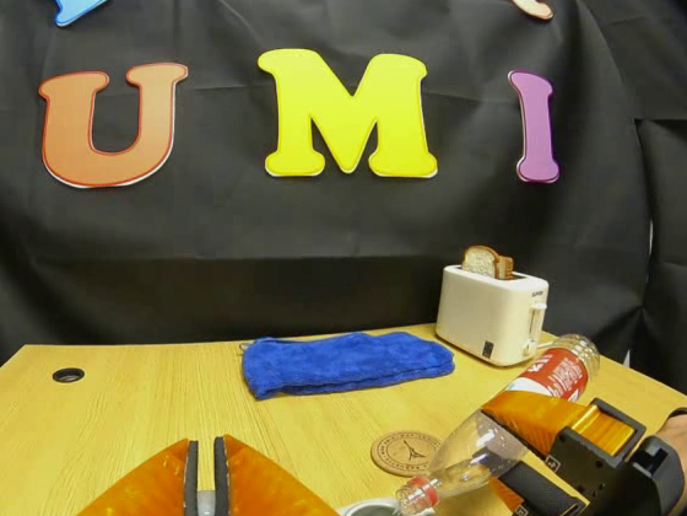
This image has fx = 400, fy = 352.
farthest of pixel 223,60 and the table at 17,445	pixel 223,60
